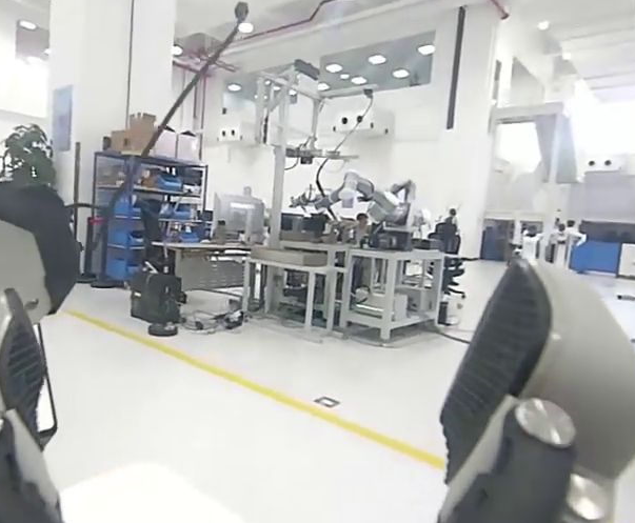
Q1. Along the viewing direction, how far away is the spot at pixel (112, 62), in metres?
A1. 4.56 m

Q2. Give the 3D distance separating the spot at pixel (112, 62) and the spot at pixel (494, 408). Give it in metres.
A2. 5.39 m

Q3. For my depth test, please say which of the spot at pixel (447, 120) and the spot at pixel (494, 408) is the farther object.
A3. the spot at pixel (447, 120)

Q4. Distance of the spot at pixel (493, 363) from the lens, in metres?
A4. 0.09 m

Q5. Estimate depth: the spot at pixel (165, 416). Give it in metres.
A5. 2.32 m

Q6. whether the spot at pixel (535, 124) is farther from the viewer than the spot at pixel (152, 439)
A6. yes

